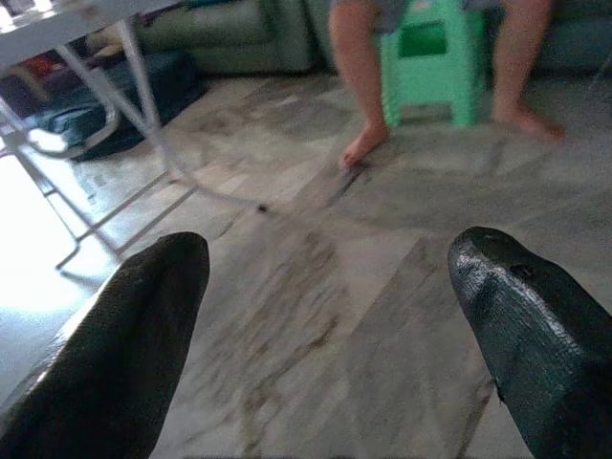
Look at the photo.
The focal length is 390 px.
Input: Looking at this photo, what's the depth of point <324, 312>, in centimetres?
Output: 91.5
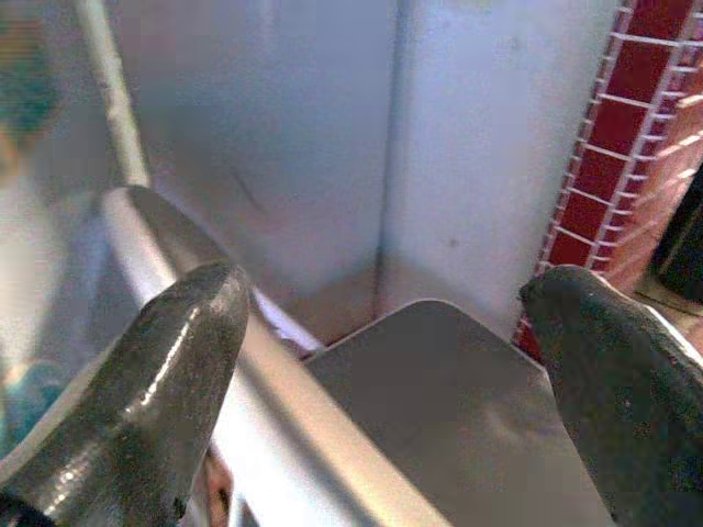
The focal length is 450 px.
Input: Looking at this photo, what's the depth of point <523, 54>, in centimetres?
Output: 53.2
